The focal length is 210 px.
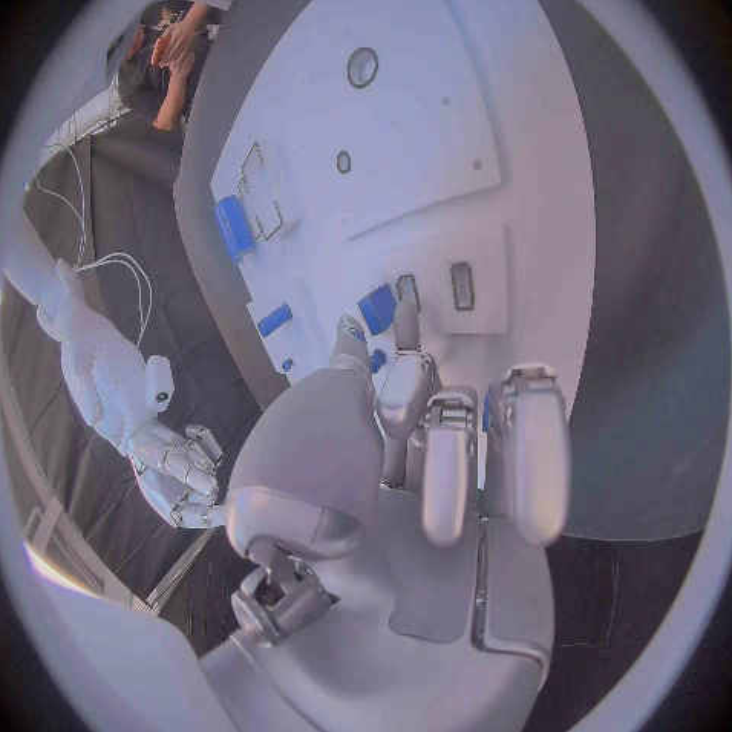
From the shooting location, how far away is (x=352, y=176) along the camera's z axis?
115 millimetres

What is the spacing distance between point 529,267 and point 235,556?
3.644ft

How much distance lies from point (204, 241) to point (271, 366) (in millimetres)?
269

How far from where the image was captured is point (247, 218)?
0.194 meters

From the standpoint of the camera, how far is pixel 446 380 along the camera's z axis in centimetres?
16.0

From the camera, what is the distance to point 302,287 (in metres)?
0.202

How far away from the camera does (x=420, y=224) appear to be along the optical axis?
113 mm

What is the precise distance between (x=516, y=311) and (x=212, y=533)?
132.1 centimetres

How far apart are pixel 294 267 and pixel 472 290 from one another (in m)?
0.170

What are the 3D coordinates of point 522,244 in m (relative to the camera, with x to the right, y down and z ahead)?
(0.084, -0.053, 0.085)

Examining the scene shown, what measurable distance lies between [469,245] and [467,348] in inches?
2.32

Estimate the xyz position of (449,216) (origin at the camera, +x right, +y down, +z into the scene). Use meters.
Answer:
(0.047, -0.069, 0.101)

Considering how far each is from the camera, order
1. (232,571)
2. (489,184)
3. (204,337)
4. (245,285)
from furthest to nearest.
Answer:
(204,337), (232,571), (245,285), (489,184)

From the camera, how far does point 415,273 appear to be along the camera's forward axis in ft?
0.410

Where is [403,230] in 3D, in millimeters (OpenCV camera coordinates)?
(24, -70, 121)

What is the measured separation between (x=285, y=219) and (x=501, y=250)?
162 mm

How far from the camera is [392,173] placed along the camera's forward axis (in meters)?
0.101

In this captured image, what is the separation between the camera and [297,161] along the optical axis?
0.134 m

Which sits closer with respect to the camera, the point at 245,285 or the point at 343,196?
the point at 343,196

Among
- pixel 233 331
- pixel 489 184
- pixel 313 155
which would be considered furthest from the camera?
pixel 233 331

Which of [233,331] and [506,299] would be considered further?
[233,331]

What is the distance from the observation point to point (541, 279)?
3.39 inches

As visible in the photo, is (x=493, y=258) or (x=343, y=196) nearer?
(x=493, y=258)
